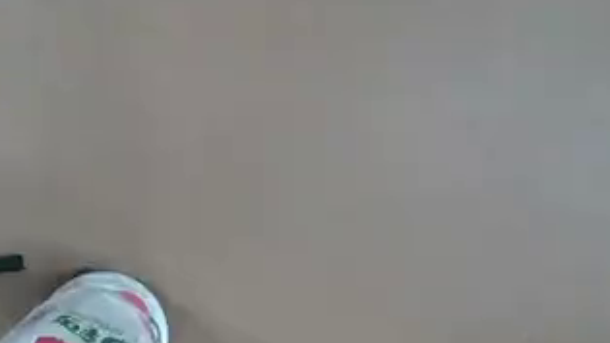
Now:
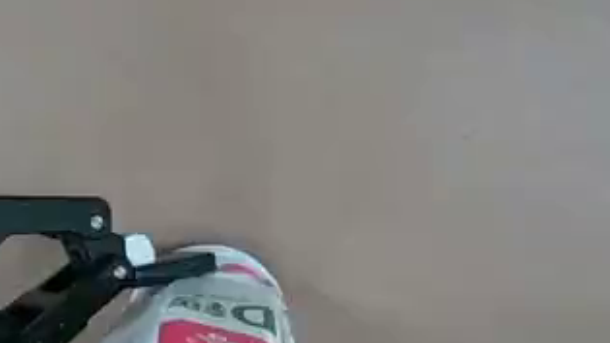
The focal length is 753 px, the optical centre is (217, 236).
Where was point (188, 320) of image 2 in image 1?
[59, 340]
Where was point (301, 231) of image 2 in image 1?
[201, 261]
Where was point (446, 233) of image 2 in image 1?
[327, 270]
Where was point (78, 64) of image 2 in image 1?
[17, 105]
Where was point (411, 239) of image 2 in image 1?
[296, 273]
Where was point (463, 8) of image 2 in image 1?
[350, 78]
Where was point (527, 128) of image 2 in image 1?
[400, 184]
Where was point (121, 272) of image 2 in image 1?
moved
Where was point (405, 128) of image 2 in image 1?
[296, 178]
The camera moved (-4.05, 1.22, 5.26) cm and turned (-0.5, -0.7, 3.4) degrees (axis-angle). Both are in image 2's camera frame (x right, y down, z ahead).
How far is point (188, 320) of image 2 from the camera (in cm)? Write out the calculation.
Same point in image 1: (59, 340)
Lens distortion: small
Corrected for the turn = (59, 340) rotated by (0.5, 0.7, -3.4) degrees = (75, 342)
Shift in x = 75 − 188 = -113 px
Pixels from centre = 75 − 217 = -142 px
Depth = (focal length × move right − pixels from centre × move ahead) ÷ shift = (753 × (-4.05) − (-142) × 5.26) ÷ (-113) = (-3049.65 − (-746.92)) ÷ (-113) = -2302.73 ÷ (-113) = 20.4 cm
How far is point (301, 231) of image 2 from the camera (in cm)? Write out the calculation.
Same point in image 1: (201, 261)
Lens distortion: small
Corrected for the turn = (201, 261) rotated by (0.5, 0.7, -3.4) degrees = (212, 255)
Shift in x = 212 − 301 = -89 px
Pixels from centre = 212 − 217 = -5 px
Depth = (focal length × move right − pixels from centre × move ahead) ÷ shift = (753 × (-4.05) − (-5) × 5.26) ÷ (-89) = (-3049.65 − (-26.3)) ÷ (-89) = -3023.35 ÷ (-89) = 34.0 cm
